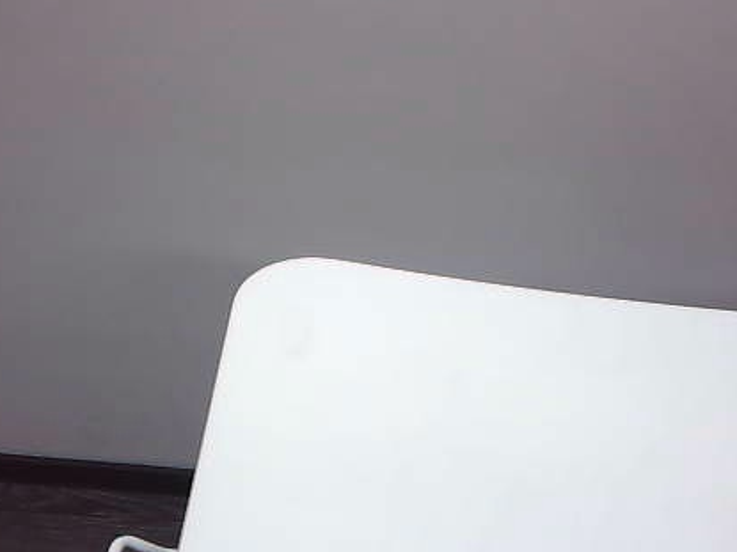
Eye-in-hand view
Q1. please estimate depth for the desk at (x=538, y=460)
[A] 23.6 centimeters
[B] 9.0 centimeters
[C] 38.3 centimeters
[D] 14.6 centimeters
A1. C

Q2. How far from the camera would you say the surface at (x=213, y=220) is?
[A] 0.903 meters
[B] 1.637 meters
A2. A

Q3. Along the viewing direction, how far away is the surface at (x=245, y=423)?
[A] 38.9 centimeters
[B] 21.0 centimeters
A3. A

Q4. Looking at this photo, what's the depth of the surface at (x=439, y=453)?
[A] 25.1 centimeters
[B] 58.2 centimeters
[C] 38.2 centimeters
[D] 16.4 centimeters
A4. C

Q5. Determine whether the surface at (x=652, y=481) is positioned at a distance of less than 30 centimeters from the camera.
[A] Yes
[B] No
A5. B

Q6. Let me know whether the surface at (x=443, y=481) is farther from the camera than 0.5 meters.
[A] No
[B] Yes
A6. A

